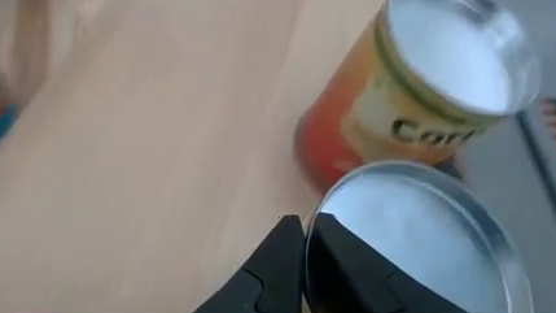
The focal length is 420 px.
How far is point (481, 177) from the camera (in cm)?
165.5
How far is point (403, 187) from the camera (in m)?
0.120
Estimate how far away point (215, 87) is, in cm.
24.0
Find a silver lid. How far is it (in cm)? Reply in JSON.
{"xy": [407, 208], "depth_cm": 11.7}
